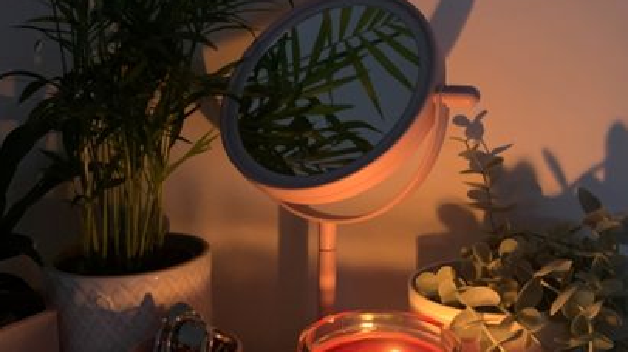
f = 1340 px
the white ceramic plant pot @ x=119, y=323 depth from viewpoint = 88 cm
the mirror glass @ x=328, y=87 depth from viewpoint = 90 cm
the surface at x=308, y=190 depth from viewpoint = 83 cm
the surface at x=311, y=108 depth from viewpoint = 90 cm
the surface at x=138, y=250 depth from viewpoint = 91 cm
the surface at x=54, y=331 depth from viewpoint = 87 cm
